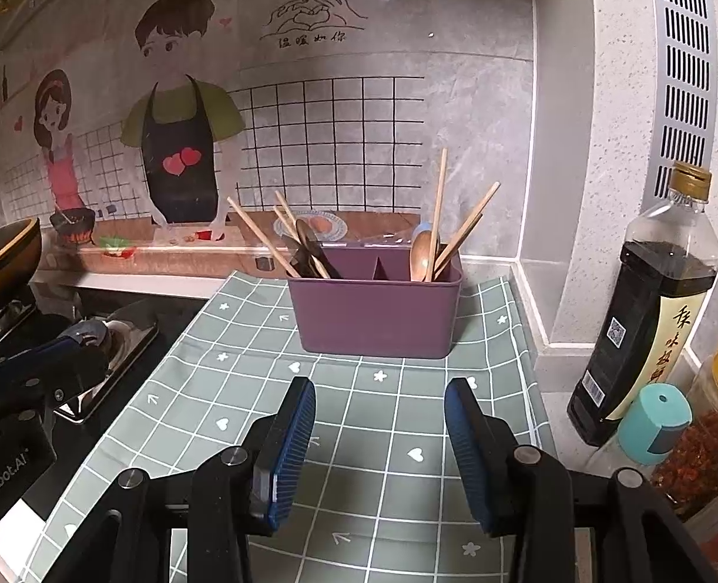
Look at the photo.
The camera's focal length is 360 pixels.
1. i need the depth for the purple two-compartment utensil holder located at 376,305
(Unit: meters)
0.381 m
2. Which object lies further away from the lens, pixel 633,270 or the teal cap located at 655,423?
Pixel 633,270
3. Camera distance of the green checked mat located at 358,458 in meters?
0.303 m
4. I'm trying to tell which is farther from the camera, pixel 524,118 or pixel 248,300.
Pixel 248,300
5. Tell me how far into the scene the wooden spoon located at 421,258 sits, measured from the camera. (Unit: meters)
0.399 m
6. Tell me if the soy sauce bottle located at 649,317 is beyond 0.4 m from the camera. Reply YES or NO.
NO
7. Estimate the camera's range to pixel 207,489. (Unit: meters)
0.066 m
